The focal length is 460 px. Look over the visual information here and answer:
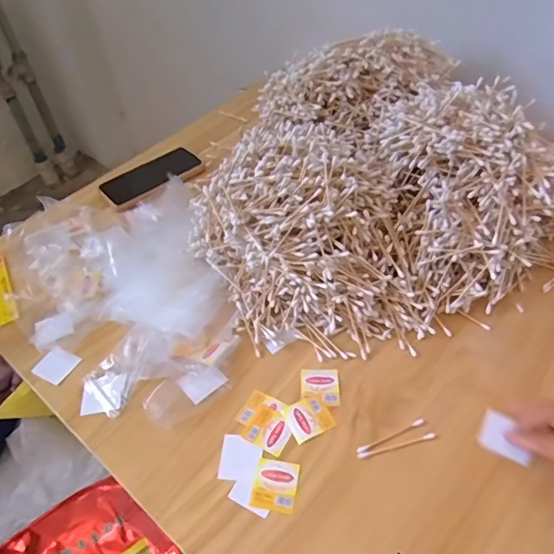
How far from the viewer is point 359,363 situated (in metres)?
0.495

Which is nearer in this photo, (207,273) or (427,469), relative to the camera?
(427,469)

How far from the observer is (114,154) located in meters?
1.839

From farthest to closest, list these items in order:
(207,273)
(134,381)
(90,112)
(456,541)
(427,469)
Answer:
(90,112), (207,273), (134,381), (427,469), (456,541)

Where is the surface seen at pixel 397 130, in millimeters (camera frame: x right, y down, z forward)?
(144, -174, 550)

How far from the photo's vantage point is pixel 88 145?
1814 mm

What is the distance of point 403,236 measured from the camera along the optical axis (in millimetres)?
548

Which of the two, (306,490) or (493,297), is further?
(493,297)

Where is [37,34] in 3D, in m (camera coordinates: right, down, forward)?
(-0.760, -0.768, 1.468)

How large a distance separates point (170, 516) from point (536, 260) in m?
0.498

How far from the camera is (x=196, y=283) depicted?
56.3 cm

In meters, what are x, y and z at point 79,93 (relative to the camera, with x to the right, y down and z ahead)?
(-0.701, -0.651, 1.644)

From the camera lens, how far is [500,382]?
1.544 feet

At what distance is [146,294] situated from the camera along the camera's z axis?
21.28 inches

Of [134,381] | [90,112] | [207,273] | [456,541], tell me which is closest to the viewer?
[456,541]

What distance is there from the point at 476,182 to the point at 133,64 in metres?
1.416

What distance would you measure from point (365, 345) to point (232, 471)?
0.624 feet

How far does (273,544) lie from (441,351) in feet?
0.851

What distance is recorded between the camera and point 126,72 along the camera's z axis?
5.225ft

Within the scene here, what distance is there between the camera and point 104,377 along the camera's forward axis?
1.646 ft

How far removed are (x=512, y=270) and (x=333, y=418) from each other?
281 millimetres

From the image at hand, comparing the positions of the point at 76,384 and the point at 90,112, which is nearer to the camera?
the point at 76,384

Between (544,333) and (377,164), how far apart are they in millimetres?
272
